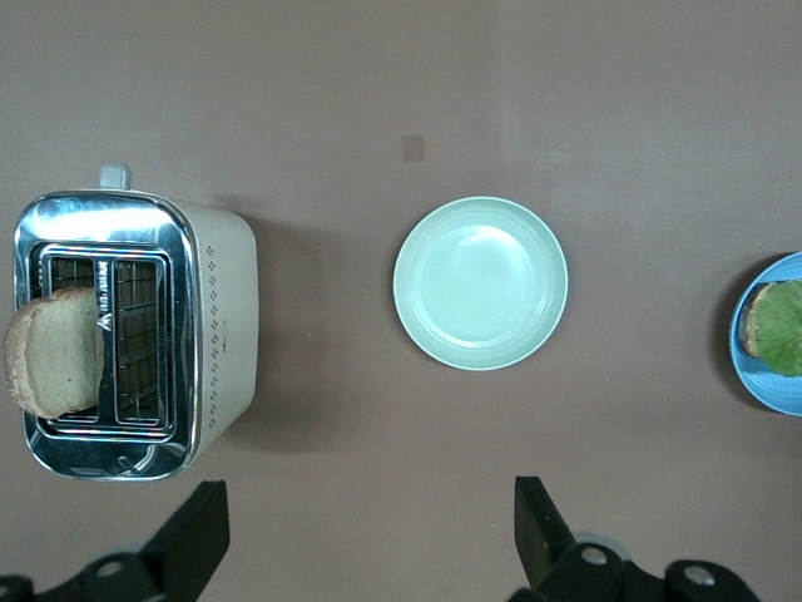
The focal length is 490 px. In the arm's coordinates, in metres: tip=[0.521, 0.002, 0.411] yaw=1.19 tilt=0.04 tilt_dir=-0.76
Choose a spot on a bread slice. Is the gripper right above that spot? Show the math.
Bread slice: pixel (54, 335)
Going straight down, the gripper lands at: (402, 316)
Gap right in the picture ≈ -0.273 m
Gap up in the picture ≈ 0.015 m (measured in the arm's xy plane; from this camera angle, the point appears below the landing spot)
Picture right, in the arm's axes = (cos(yaw), sin(yaw)) = (cos(1.19), sin(1.19)) = (0.372, 0.928)
Picture up, in the arm's axes = (-sin(yaw), cos(yaw)) = (-0.928, 0.372)
Move = gap right * picture right + gap up * picture up = -0.273 * (0.372, 0.928) + 0.015 * (-0.928, 0.372) = (-0.115, -0.248) m
Target = tip + move = (0.521, 0.002) + (-0.115, -0.248) = (0.406, -0.246) m
Distance to move = sqrt((-0.115)^2 + (-0.248)^2) = 0.273 m
Lined up (within 0.02 m)? 0.273 >= 0.02, so no
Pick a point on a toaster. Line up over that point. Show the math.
Toaster: pixel (168, 264)
Going straight down, the gripper lands at: (402, 316)
Gap right in the picture ≈ -0.186 m
Gap up in the picture ≈ 0.069 m
Picture right, in the arm's axes = (cos(yaw), sin(yaw)) = (cos(1.19), sin(1.19)) = (0.372, 0.928)
Picture up, in the arm's axes = (-sin(yaw), cos(yaw)) = (-0.928, 0.372)
Move = gap right * picture right + gap up * picture up = -0.186 * (0.372, 0.928) + 0.069 * (-0.928, 0.372) = (-0.133, -0.147) m
Target = tip + move = (0.521, 0.002) + (-0.133, -0.147) = (0.388, -0.145) m
Distance to move = sqrt((-0.133)^2 + (-0.147)^2) = 0.198 m
Lined up before moving (within 0.02 m)? 0.198 >= 0.02, so no
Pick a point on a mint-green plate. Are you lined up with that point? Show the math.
Mint-green plate: pixel (480, 279)
Going straight down, the gripper lands at: (402, 316)
Gap right in the picture ≈ 0.092 m
Gap up in the picture ≈ 0.039 m
Picture right, in the arm's axes = (cos(yaw), sin(yaw)) = (cos(1.19), sin(1.19)) = (0.372, 0.928)
Picture up, in the arm's axes = (-sin(yaw), cos(yaw)) = (-0.928, 0.372)
Move = gap right * picture right + gap up * picture up = 0.092 * (0.372, 0.928) + 0.039 * (-0.928, 0.372) = (-0.002, 0.100) m
Target = tip + move = (0.521, 0.002) + (-0.002, 0.100) = (0.519, 0.102) m
Distance to move = sqrt((-0.002)^2 + 0.100^2) = 0.100 m
Lined up (within 0.02 m)? 0.100 >= 0.02, so no
